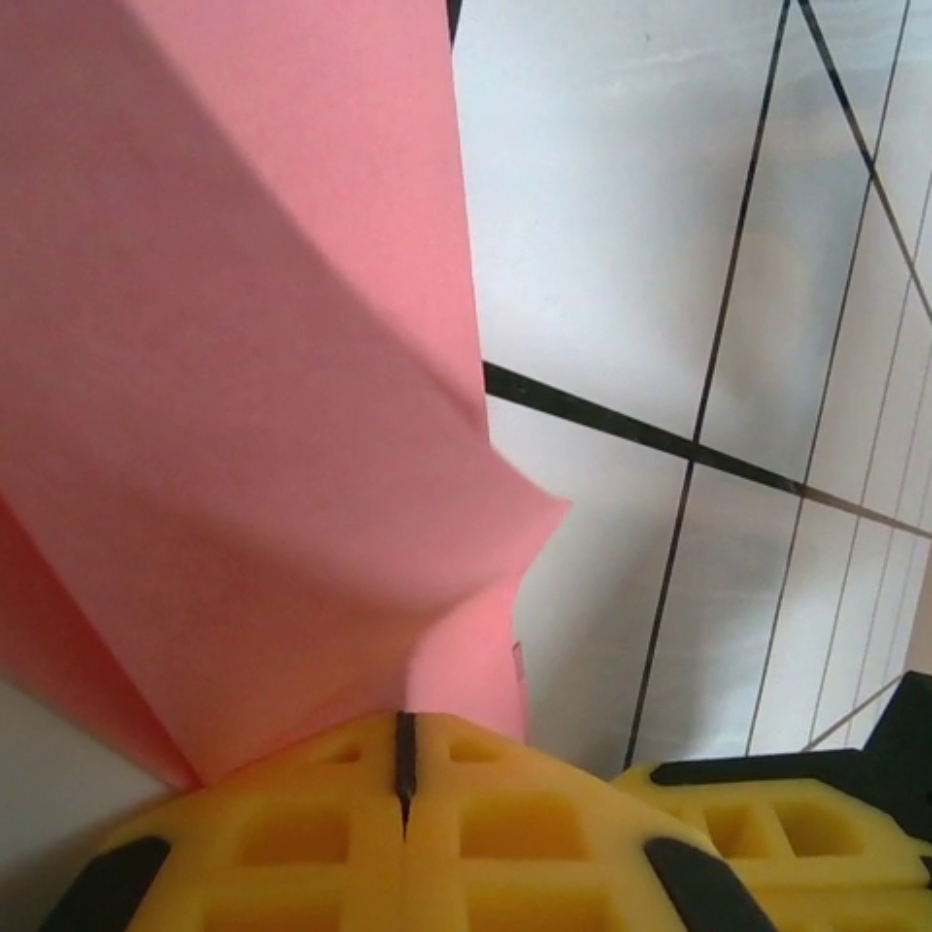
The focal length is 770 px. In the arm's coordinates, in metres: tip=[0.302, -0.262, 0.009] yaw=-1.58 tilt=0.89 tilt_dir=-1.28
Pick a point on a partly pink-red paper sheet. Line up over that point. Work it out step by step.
Partly pink-red paper sheet: pixel (154, 237)
Spot straight below the gripper: (382, 738)
Offset right in the image ≈ -0.028 m
Offset up in the image ≈ 0.060 m
Image right, in the arm's axes = (cos(yaw), sin(yaw)) = (cos(-1.58), sin(-1.58)) = (-0.009, -1.000)
Image up, in the arm's axes = (-sin(yaw), cos(yaw)) = (1.000, -0.009)
Move = offset right · image right + offset up · image up = -0.028 · (-0.009, -1.000) + 0.060 · (1.000, -0.009) = (0.060, 0.027) m
Goal = tip + move = (0.302, -0.262) + (0.060, 0.027) = (0.362, -0.235) m
Distance to move = √(0.060² + 0.027²) = 0.066 m
Already lined up (within 0.02 m)? 0.066 ≥ 0.02, so no
